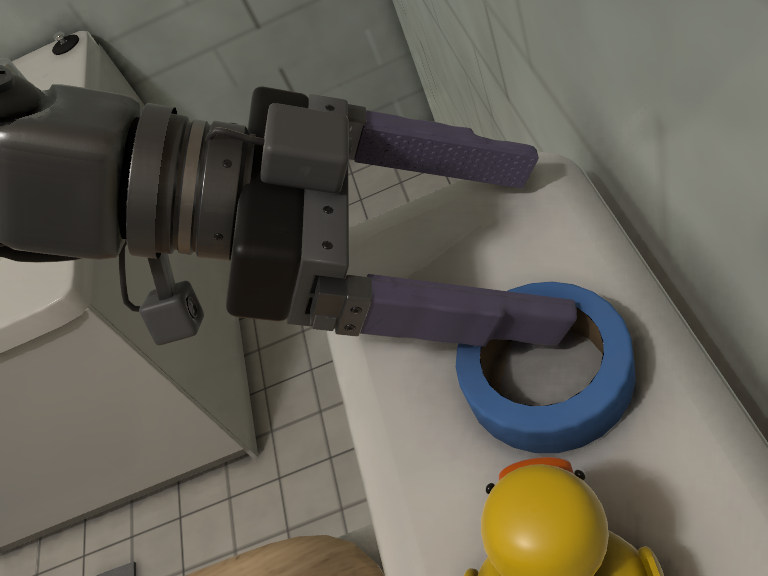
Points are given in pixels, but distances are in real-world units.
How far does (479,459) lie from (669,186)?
15.3cm

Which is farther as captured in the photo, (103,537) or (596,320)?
(103,537)

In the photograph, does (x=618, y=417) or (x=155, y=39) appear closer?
(x=618, y=417)

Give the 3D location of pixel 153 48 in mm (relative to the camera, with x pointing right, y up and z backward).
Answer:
(-464, 482, -1470)

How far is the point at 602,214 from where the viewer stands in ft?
1.31

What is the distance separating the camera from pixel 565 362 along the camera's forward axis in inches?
13.85

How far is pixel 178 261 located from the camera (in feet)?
4.49

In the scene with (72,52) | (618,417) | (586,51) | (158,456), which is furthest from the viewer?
(72,52)

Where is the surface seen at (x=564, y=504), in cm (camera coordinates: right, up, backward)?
(5.9, -7.1, -23.9)

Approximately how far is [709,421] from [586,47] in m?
0.19

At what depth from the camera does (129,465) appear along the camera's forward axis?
4.128 feet

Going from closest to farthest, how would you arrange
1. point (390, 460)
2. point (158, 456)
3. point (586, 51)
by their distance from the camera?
point (390, 460) → point (586, 51) → point (158, 456)

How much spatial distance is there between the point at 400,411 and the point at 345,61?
1.35m

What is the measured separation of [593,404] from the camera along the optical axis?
0.31 meters

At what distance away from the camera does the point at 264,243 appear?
0.30 m

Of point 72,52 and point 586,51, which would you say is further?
point 72,52

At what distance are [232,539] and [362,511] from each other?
242 millimetres

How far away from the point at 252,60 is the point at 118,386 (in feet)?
2.55

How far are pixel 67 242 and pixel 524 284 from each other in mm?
223

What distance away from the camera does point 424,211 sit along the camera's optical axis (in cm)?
44.2

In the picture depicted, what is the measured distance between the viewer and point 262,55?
1537 millimetres

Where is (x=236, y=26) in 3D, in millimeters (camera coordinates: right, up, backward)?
(-298, 529, -1478)

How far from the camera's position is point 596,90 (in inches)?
15.17
